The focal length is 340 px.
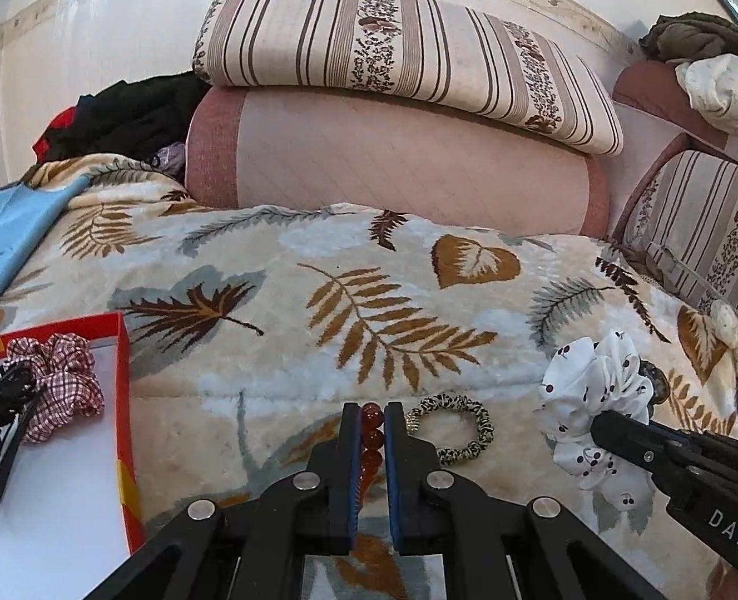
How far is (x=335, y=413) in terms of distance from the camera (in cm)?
20.5

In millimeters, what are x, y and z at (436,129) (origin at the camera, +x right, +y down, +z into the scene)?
(101, -261, 471)

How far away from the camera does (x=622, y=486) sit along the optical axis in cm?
11.6

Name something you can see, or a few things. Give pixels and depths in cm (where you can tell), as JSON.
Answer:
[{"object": "leopard-print hair tie", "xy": [454, 429]}, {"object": "pink bolster", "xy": [392, 169], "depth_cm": 48.5}, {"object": "checked scrunchie", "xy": [61, 380]}, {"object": "red-rimmed white tray", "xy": [123, 397], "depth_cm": 16.0}]

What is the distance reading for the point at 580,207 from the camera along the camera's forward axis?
54.8cm

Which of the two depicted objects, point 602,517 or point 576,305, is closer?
point 602,517

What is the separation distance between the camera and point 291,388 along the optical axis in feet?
0.700

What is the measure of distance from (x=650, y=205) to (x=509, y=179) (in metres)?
0.346

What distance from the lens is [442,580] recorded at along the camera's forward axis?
12.6cm

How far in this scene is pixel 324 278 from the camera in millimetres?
321

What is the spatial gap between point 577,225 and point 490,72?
331mm

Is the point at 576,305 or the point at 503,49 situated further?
the point at 503,49

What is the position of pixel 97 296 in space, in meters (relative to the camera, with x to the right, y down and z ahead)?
(-0.254, -0.009, 0.246)

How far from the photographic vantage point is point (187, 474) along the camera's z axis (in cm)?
15.1

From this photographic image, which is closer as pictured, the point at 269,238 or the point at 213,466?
the point at 213,466

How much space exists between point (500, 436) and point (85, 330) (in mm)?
309

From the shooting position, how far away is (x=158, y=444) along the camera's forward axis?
15.9 cm

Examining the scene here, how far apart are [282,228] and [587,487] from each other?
15.46 inches
